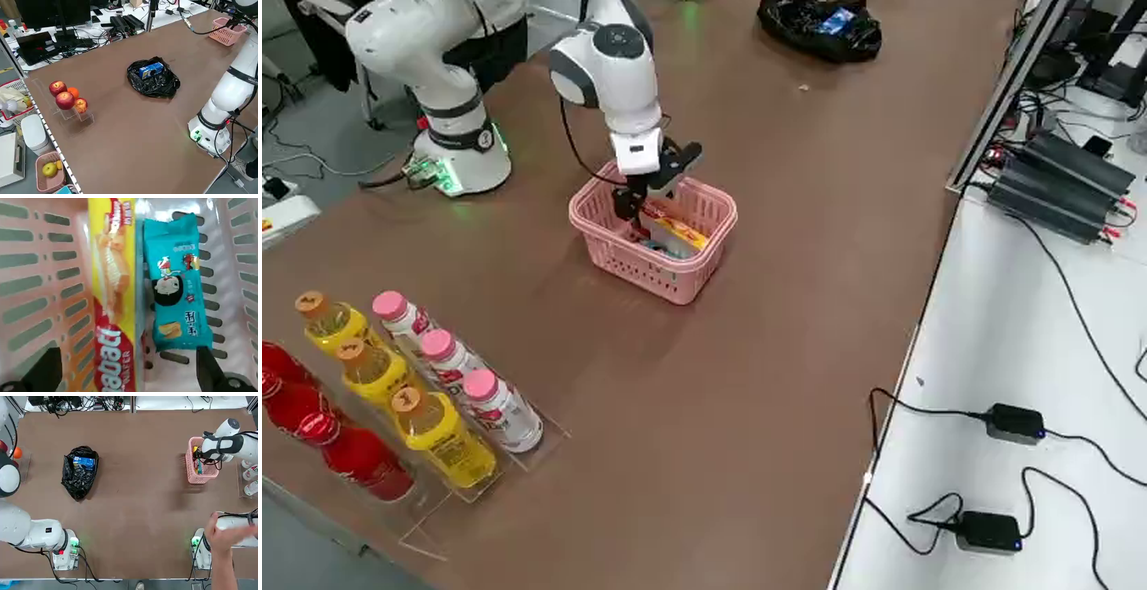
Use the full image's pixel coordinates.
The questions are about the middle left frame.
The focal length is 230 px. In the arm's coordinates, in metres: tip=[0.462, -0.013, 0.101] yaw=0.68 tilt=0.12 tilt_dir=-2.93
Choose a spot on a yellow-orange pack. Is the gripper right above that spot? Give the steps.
Yellow-orange pack: pixel (114, 284)
Spot straight below the gripper: (131, 346)
Error right in the image ≈ -0.012 m
Error up in the image ≈ 0.043 m
Image right, in the arm's axes = (cos(yaw), sin(yaw)) = (cos(0.68), sin(0.68)) = (0.778, 0.629)
Image up, in the arm's axes = (-sin(yaw), cos(yaw)) = (-0.629, 0.778)
Move = error right × image right + error up × image up = -0.012 × (0.778, 0.629) + 0.043 × (-0.629, 0.778) = (-0.036, 0.026) m
Target = tip + move = (0.462, -0.013) + (-0.036, 0.026) = (0.426, 0.013) m
Distance to move = √((-0.036)² + 0.026²) = 0.044 m
Lined up (within 0.02 m)? 0.044 ≥ 0.02, so no
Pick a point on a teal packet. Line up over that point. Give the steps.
Teal packet: pixel (179, 284)
Spot straight below the gripper: (131, 346)
Error right in the image ≈ 0.035 m
Error up in the image ≈ 0.035 m
Image right, in the arm's axes = (cos(yaw), sin(yaw)) = (cos(0.68), sin(0.68)) = (0.778, 0.629)
Image up, in the arm's axes = (-sin(yaw), cos(yaw)) = (-0.629, 0.778)
Move = error right × image right + error up × image up = 0.035 × (0.778, 0.629) + 0.035 × (-0.629, 0.778) = (0.005, 0.049) m
Target = tip + move = (0.462, -0.013) + (0.005, 0.049) = (0.467, 0.036) m
Distance to move = √(0.005² + 0.049²) = 0.049 m
Already lined up (within 0.02 m)? 0.049 ≥ 0.02, so no
